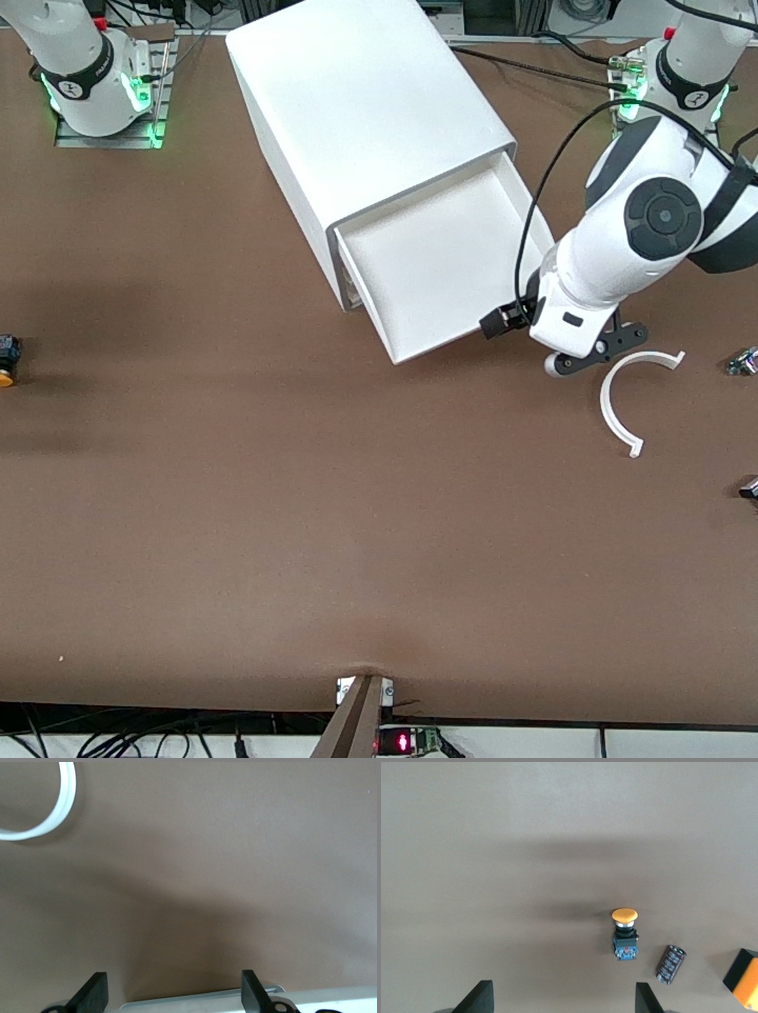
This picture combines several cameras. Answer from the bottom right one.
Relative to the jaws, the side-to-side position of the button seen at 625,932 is 7.9 cm to the right.
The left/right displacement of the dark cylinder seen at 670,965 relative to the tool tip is 15.8 cm to the right.
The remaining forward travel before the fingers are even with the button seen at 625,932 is 21.0 cm.
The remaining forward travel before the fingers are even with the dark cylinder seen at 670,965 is 22.7 cm.
